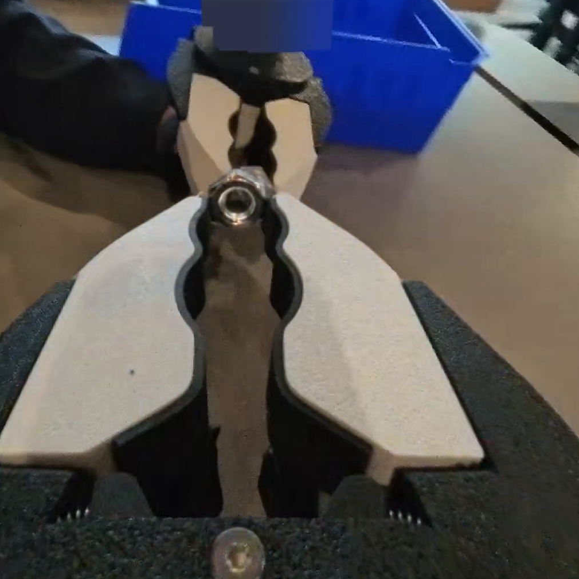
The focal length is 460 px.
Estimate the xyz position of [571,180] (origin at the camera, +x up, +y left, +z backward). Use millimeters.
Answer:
(108, -262, -462)

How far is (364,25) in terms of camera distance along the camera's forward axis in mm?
509

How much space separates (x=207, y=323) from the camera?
264 millimetres

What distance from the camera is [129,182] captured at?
1.068 feet

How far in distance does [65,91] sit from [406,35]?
1.184ft

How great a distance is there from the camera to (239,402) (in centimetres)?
23.8

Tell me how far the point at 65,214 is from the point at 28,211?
2.4 cm

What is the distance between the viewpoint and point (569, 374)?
0.989 feet

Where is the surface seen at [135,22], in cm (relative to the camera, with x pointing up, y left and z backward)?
(19.4, 11.2, -30.1)

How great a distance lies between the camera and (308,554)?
0.052 metres

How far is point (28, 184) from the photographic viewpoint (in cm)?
30.1

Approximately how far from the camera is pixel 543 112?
0.560 m

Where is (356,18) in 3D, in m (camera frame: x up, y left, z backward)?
(0.312, -0.073, -0.503)

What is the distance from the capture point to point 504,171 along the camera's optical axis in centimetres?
44.9
